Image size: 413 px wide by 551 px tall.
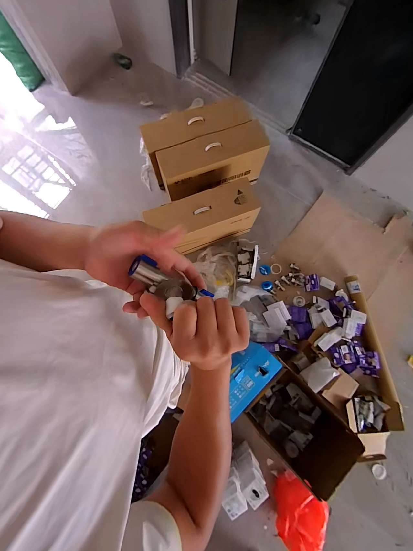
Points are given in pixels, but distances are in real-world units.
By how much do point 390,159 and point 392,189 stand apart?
0.205 metres

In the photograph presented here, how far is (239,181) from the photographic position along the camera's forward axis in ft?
4.225

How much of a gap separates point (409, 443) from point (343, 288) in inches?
38.63

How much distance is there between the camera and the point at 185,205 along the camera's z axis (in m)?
1.254

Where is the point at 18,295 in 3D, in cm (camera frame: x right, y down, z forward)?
(-18.7, 1.9, 22.4)

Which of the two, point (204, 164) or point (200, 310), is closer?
point (200, 310)

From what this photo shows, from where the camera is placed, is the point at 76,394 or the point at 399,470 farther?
the point at 399,470

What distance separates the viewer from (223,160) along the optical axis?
128.9 cm

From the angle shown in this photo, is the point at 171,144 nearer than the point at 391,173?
Yes

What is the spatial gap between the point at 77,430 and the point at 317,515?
155.1cm

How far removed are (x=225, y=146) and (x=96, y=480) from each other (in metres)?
1.443

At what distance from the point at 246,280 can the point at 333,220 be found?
801 millimetres

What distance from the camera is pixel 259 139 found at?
1310mm

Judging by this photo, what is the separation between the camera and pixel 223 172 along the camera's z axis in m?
1.417

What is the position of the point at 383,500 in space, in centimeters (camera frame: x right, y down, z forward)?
(93.3, 118.6, 119.2)

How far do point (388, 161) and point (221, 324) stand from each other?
1.860 m

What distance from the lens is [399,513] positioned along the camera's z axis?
113.7 centimetres

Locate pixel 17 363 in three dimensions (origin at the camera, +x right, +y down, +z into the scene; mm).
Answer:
(-153, 71, 184)

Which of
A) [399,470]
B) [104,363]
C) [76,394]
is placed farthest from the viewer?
[399,470]

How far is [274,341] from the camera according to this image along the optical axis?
1373 mm

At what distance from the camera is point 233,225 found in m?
1.345

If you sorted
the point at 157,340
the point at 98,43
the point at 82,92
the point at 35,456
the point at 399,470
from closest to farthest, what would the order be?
the point at 35,456 → the point at 157,340 → the point at 399,470 → the point at 98,43 → the point at 82,92

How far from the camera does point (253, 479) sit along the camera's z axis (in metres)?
1.013
